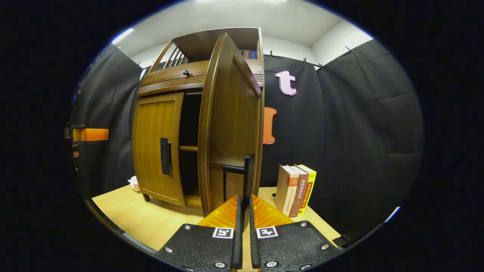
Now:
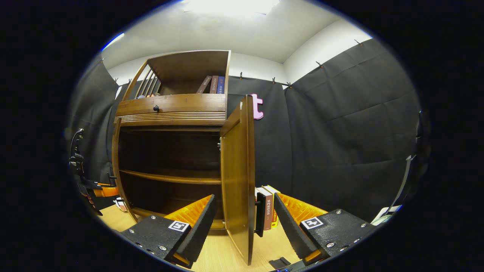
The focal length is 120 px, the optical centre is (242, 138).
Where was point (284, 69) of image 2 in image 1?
[313, 53]
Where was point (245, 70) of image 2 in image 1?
[275, 50]
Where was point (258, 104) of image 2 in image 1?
[291, 80]
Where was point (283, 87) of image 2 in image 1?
[315, 67]
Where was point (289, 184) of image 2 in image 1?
[319, 166]
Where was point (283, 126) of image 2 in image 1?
[317, 106]
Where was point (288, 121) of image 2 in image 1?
[322, 102]
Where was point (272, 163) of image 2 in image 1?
[305, 143]
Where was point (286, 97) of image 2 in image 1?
[319, 77]
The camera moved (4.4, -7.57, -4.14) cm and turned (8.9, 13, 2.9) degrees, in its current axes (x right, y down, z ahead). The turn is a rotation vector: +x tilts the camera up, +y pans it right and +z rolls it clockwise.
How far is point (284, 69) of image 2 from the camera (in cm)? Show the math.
Match in image 1: (313, 53)
Lens distortion: too large to triangulate
Depth ≈ 229.3 cm
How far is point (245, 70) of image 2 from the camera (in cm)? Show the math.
Match in image 1: (275, 50)
Lens distortion: too large to triangulate
Depth ≈ 205.0 cm
